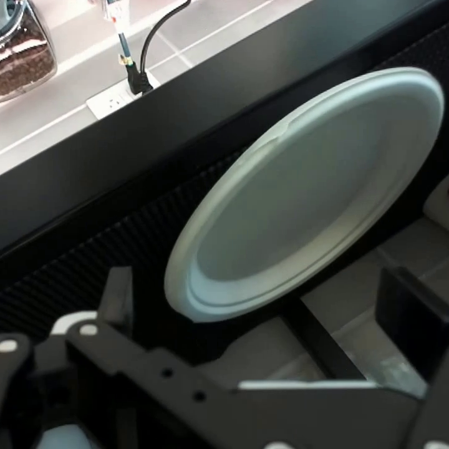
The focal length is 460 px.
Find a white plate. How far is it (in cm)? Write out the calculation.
Position in the image: (305, 194)
Opposite edges: (177, 311), (430, 74)
Size in the image = √((430 - 177)² + (311 - 74)²) = 347 px
Physical size ≈ 20.3 cm
Depth = focal length × physical size / size in the image = 460 × 20.3 / 347 = 26.9 cm
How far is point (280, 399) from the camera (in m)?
0.092
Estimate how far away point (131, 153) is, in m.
0.230
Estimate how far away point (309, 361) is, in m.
0.484
